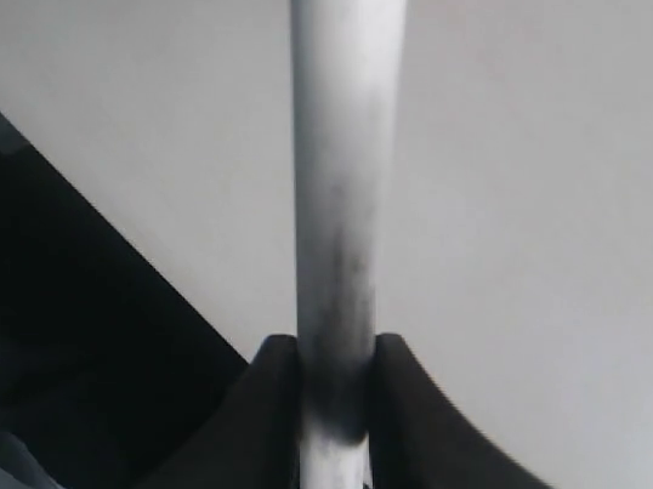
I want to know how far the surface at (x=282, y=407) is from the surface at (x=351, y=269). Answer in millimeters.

I'd say 24 mm.

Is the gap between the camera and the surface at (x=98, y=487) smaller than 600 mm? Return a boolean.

true

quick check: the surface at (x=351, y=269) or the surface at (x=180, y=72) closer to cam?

It's the surface at (x=351, y=269).

